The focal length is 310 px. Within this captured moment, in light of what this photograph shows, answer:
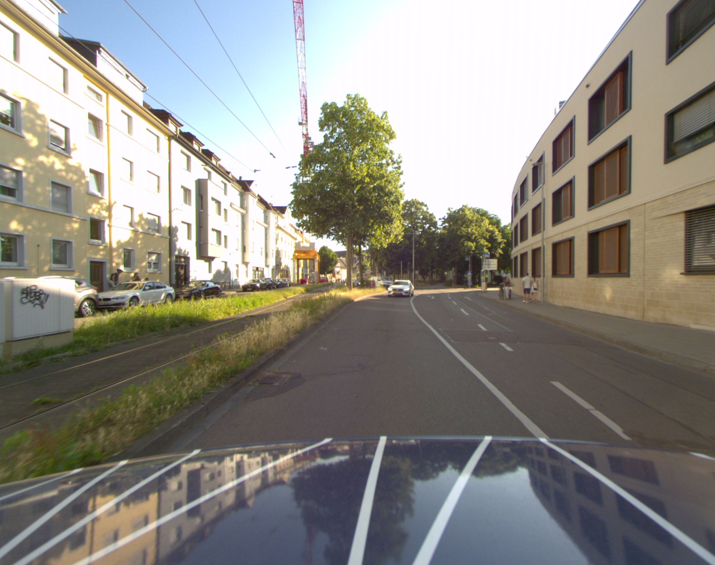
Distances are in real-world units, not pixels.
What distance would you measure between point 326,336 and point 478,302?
2304 cm

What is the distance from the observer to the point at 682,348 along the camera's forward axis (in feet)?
25.7

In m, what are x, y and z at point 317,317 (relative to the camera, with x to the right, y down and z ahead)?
(-1.29, 1.19, 10.64)

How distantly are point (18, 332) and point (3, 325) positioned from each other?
10.3 inches

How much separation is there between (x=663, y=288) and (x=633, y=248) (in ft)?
6.27

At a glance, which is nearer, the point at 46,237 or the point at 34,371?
the point at 34,371

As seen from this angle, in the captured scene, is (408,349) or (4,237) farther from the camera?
(4,237)

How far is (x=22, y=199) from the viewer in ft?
51.3

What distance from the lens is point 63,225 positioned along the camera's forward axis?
17.6 meters

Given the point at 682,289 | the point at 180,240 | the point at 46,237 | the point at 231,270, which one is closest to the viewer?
the point at 682,289

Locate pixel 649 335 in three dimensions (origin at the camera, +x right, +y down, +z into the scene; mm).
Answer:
(9459, 1717, 9202)

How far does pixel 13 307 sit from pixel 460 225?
184ft

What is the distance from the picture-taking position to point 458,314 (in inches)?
689

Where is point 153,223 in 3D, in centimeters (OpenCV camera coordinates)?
(-1541, -451, 2522)

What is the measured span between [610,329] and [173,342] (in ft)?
49.4

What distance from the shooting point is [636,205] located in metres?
9.88

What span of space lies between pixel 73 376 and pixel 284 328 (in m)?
3.81

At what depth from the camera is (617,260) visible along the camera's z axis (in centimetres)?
1114

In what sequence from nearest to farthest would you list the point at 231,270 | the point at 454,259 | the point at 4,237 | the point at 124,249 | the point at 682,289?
1. the point at 682,289
2. the point at 4,237
3. the point at 124,249
4. the point at 231,270
5. the point at 454,259

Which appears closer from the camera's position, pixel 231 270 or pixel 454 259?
pixel 231 270

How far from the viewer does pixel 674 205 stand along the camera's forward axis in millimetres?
8260

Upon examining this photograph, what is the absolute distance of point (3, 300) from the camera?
19.8ft

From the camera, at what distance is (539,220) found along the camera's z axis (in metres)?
20.5
